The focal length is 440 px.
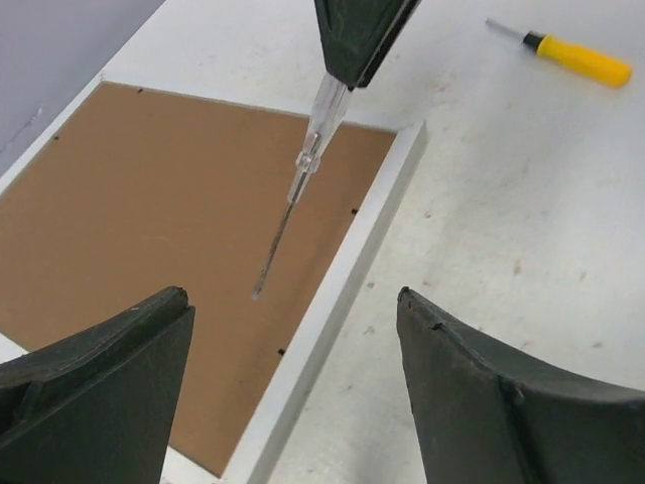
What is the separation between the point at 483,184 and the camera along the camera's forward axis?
0.371 meters

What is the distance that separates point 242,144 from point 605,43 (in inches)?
14.05

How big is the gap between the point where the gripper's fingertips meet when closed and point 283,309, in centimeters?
18.5

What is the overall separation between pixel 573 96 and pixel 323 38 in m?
0.329

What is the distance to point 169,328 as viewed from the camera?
0.125m

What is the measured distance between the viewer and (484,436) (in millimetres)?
75

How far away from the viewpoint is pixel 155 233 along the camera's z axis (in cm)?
40.2

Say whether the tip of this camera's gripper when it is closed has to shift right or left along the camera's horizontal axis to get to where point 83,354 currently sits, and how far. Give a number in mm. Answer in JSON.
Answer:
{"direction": "left", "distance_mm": 37}

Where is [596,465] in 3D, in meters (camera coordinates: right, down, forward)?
(0.032, 0.026, 0.051)

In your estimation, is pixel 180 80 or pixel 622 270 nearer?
pixel 622 270

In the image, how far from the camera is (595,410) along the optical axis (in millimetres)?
46

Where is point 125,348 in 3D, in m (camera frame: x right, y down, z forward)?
(-0.044, 0.024, 0.095)

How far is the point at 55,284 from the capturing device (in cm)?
39.8

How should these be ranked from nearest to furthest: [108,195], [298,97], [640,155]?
[640,155] → [108,195] → [298,97]

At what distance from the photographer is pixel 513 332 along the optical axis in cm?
30.4

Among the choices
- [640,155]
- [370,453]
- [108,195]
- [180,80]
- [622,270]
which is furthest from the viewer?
[180,80]

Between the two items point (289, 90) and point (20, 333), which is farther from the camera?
point (289, 90)

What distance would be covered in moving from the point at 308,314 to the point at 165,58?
17.83 inches

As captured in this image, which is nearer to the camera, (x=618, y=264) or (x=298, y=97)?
(x=618, y=264)

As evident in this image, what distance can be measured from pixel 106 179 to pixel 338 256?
0.282m

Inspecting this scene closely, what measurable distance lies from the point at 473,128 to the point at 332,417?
27.9 centimetres

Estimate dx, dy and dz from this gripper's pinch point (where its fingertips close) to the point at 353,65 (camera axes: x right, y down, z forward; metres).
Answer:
(0.022, -0.083, 0.011)

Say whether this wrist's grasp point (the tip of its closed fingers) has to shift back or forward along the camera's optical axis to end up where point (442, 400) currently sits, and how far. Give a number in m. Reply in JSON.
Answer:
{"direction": "back", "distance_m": 0.051}

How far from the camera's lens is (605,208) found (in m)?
0.335

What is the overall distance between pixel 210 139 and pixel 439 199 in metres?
0.240

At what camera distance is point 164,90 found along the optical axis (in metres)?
0.515

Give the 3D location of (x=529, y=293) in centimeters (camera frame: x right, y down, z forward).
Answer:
(14.7, 3.7, 31.5)
